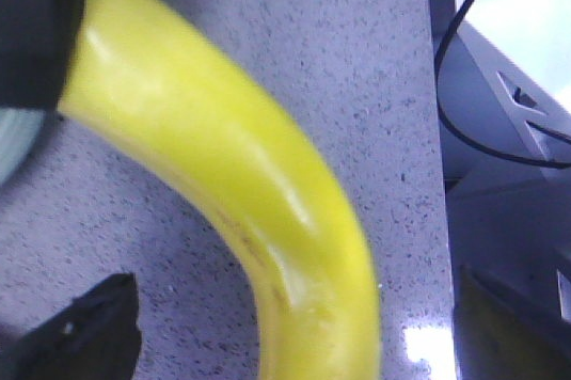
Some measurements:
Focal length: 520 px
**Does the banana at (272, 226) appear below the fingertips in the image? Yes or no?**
No.

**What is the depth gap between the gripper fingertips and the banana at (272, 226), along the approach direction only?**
3.2 cm along the approach axis.

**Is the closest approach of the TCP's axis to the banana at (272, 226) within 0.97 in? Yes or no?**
yes

